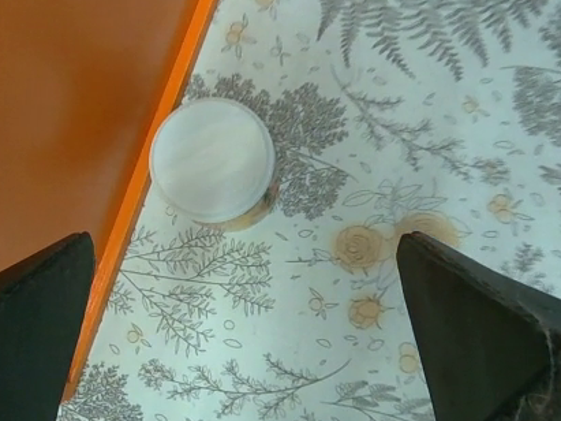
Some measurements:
how far away is the fern-patterned desk at pixel (463, 89) from the camera in this shot
Give it in mm. No need to be exact.
About 348 mm.
Which of the pale round lid at pixel (212, 160) and the spot at (542, 332) is at the greater distance from the camera?
It would be the pale round lid at pixel (212, 160).
Looking at this photo, what's the depth of the spot at (340, 356)? Give it in mm. No need to be exact.
330 mm, roughly.
